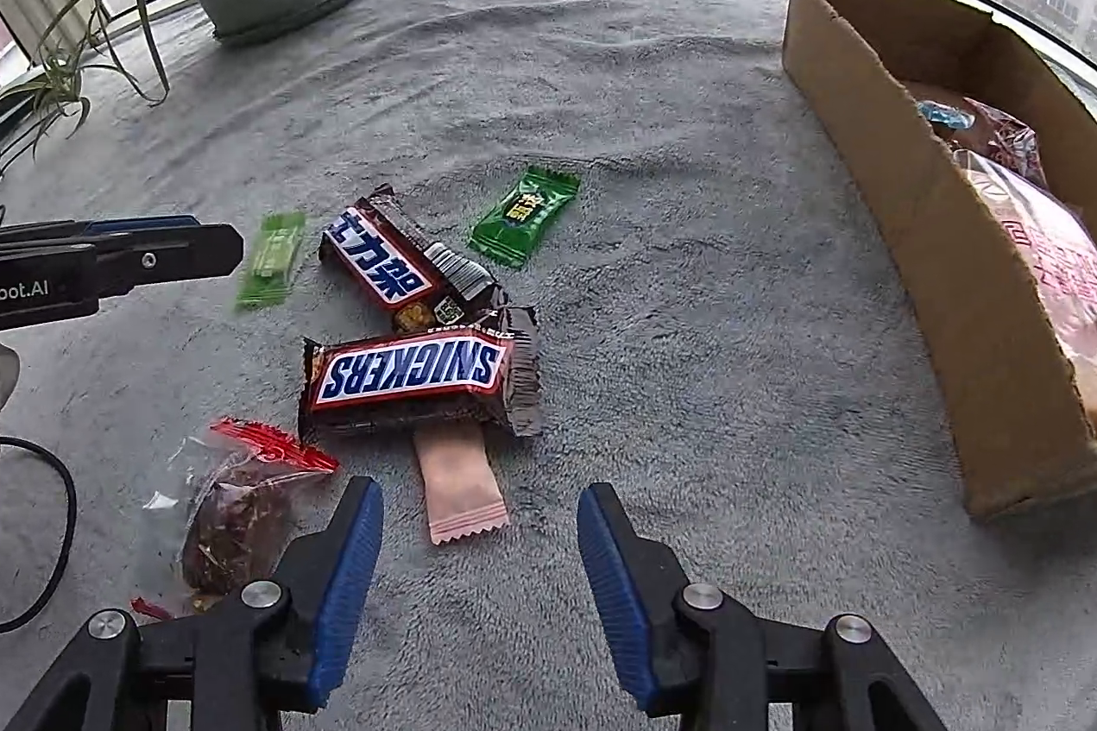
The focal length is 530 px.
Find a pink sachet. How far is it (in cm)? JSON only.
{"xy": [463, 496], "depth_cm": 14.8}
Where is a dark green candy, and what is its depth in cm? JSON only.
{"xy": [526, 216], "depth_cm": 19.4}
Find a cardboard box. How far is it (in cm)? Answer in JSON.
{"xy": [892, 160], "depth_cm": 13.9}
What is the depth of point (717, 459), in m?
0.14
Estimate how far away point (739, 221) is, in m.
0.18
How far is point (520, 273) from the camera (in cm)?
18.7
